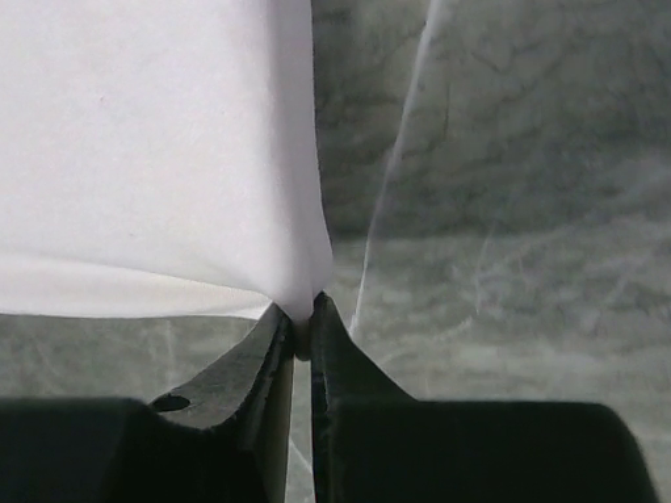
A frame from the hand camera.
Operator: Which object has the greater depth, the surface at column 514, row 63 or the surface at column 173, row 247?
A: the surface at column 173, row 247 B: the surface at column 514, row 63
Robot: A
Operator: Which object has the greater depth, the surface at column 553, row 46 or the surface at column 498, row 276?
A: the surface at column 553, row 46 B: the surface at column 498, row 276
Robot: B
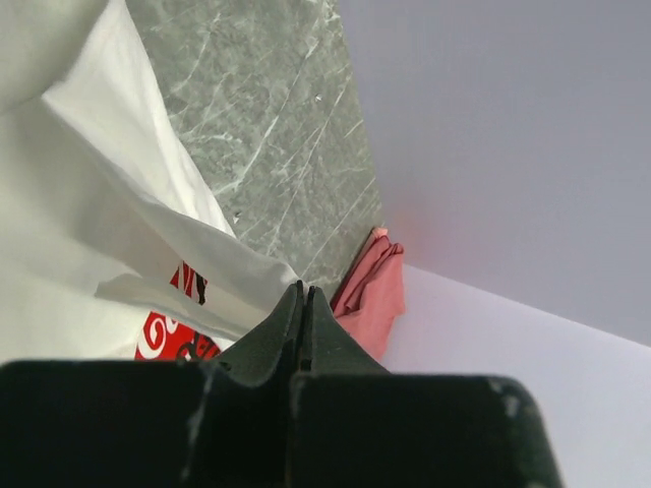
Operator: Which object has the greater depth, the surface at column 406, row 263 or the surface at column 231, row 110?
A: the surface at column 231, row 110 B: the surface at column 406, row 263
Robot: B
Operator: Which object has the greater depth, the surface at column 60, row 315 or the surface at column 504, row 53?
A: the surface at column 60, row 315 B: the surface at column 504, row 53
Robot: B
